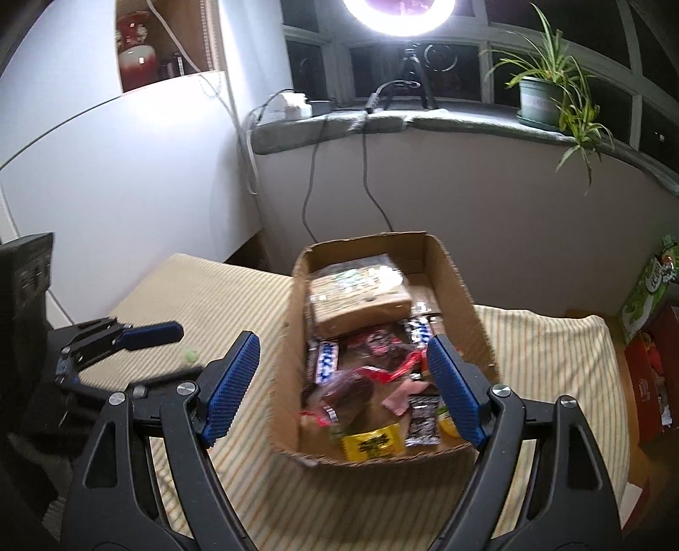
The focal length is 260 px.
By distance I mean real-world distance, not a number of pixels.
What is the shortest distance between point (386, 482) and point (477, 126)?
22.06 inches

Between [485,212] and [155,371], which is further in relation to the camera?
[485,212]

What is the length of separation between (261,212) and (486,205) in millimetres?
625

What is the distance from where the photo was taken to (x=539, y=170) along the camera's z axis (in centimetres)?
38.9

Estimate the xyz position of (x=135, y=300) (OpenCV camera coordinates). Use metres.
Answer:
(-0.402, 0.064, 0.389)

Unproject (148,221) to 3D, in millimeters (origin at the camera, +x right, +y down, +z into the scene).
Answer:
(-426, -102, 454)

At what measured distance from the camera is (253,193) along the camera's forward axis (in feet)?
2.371

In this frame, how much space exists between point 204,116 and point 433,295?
0.657 meters

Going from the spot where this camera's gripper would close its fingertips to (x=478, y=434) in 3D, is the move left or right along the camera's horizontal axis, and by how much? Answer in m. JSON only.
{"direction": "right", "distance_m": 0.040}

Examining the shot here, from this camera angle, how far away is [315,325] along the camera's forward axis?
0.261 m

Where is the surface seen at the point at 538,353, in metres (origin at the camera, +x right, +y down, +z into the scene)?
(0.220, 0.095, 0.220)

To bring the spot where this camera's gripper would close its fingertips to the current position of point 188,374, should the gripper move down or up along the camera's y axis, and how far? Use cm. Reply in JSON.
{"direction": "down", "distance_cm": 2.5}

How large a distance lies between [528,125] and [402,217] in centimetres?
37.3

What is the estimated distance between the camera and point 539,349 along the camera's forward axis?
22.2 centimetres

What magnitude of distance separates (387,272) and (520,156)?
39.1cm

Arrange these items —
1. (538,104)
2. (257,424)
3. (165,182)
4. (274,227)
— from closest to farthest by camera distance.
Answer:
(257,424) < (538,104) < (165,182) < (274,227)

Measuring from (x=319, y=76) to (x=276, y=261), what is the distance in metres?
0.926

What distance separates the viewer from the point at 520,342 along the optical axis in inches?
9.35

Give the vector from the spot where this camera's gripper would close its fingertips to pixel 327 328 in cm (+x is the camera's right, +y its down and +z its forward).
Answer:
(-1.6, 2.5, 13.3)

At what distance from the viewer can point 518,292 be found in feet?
1.862

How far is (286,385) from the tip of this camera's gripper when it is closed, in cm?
10.9

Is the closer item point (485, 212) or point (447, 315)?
point (447, 315)

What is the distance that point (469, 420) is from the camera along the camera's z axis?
6.6cm

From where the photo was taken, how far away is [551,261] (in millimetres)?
480

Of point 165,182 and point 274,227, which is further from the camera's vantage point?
point 274,227

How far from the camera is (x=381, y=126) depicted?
0.480 m

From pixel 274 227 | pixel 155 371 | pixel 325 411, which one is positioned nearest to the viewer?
pixel 325 411
